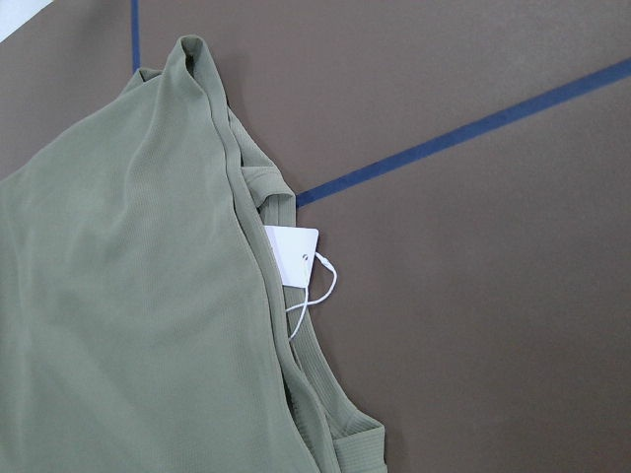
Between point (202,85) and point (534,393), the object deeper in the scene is point (202,85).
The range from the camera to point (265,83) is 0.36 metres.
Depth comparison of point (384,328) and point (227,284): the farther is point (227,284).
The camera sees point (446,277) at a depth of 0.26 metres.
